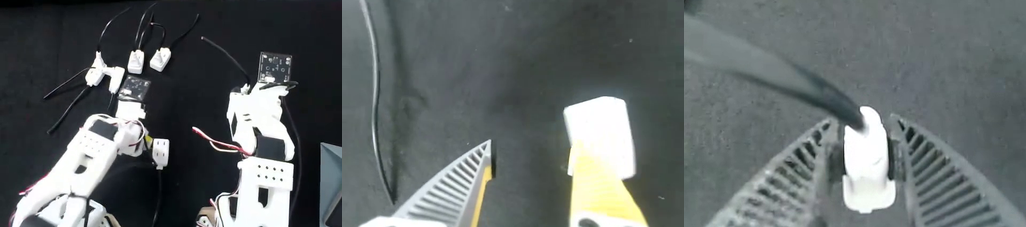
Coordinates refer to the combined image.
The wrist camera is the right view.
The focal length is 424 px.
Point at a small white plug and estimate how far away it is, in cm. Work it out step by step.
Pixel: (868, 166)
Opposite edges: (844, 160), (889, 160)
Size in pixels = 889 - 844 = 45 px
Physical size ~ 1.2 cm
Distance from the camera = focal length * physical size / size in pixels = 424 * 1.2 / 45 = 11.3 cm
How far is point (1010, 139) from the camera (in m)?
0.24
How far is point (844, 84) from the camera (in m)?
0.26
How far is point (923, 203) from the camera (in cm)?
9.4
